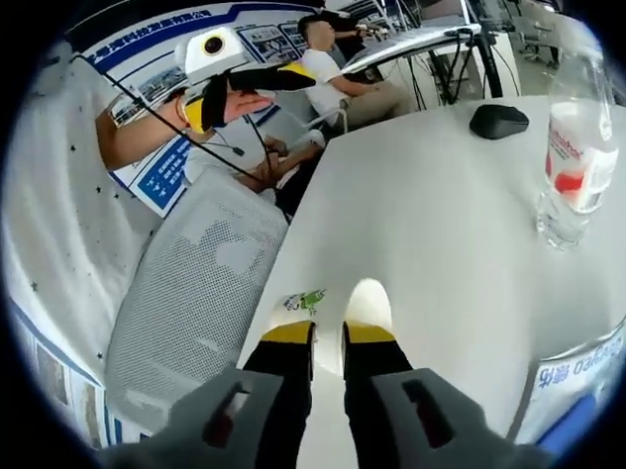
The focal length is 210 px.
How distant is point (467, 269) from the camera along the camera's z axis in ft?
0.448

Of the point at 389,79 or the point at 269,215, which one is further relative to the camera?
the point at 389,79

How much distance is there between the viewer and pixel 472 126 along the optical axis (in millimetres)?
196

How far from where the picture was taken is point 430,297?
0.145 metres

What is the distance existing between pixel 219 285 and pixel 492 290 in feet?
1.035

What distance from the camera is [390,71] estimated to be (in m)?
1.140

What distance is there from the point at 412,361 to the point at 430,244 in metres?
0.105

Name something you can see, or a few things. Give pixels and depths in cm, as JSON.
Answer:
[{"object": "paper cup", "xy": [337, 311], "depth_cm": 11.7}]

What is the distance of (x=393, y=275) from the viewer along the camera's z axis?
0.178 meters

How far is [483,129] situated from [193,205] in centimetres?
42.6

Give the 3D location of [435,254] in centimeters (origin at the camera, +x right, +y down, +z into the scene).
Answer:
(10.9, 1.9, 16.3)

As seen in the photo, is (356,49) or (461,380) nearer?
(461,380)

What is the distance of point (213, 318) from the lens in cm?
25.6

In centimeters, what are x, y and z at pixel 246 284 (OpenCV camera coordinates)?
(-9.8, 7.3, 28.8)

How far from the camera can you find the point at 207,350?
0.241 metres

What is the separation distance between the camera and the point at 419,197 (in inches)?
8.24

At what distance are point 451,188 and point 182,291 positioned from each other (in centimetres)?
36.4
